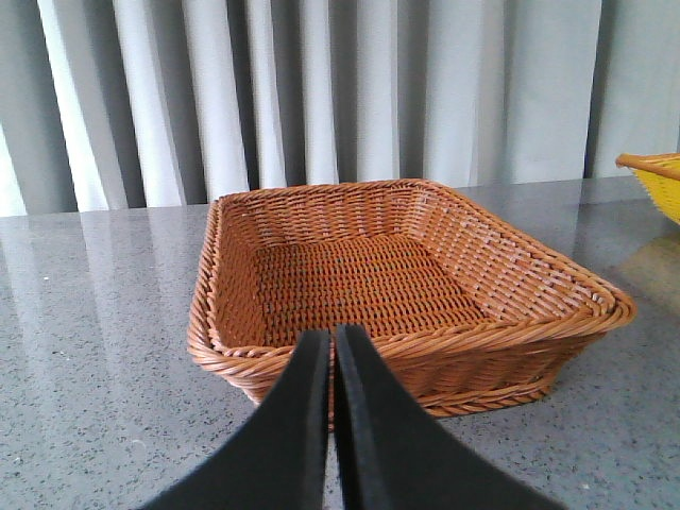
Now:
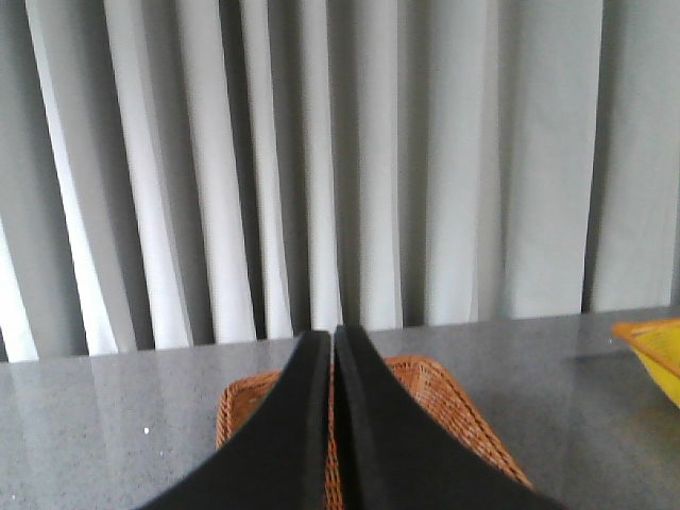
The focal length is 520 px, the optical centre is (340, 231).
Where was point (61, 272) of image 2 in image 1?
[47, 125]
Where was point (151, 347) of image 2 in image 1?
[142, 206]
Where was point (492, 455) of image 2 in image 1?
[491, 226]
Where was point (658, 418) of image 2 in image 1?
[662, 238]
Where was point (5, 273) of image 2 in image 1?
out of view
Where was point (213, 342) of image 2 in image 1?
[206, 202]
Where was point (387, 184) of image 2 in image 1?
[384, 28]
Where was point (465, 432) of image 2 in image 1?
[463, 222]
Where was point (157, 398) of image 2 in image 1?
[148, 236]
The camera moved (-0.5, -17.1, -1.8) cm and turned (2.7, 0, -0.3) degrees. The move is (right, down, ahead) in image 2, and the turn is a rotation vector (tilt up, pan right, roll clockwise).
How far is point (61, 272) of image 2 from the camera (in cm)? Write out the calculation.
Match in image 1: (47, 125)
Lens distortion: small
Corrected for the turn = (47, 125) rotated by (-2.7, 0, 0.3) degrees = (50, 149)
Disparity in y = 149 - 272 = -123 px
Pixels from centre = 149 - 231 = -82 px
Depth = (focal length * move down - pixels from centre * move ahead) / disparity = (520 * (-17.1) - (-82) * (-1.8)) / (-123) = (-8892 - 147.6) / (-123) = -9039.6 / (-123) = 73.5 cm
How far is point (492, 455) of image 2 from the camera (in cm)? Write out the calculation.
Match in image 1: (491, 226)
Lens distortion: small
Corrected for the turn = (491, 226) rotated by (-2.7, 0, 0.3) degrees = (491, 251)
Disparity in y = 251 - 455 = -204 px
Pixels from centre = 251 - 231 = 20 px
Depth = (focal length * move down - pixels from centre * move ahead) / disparity = (520 * (-17.1) - 20 * (-1.8)) / (-204) = (-8892 - (-36)) / (-204) = -8856 / (-204) = 43.4 cm
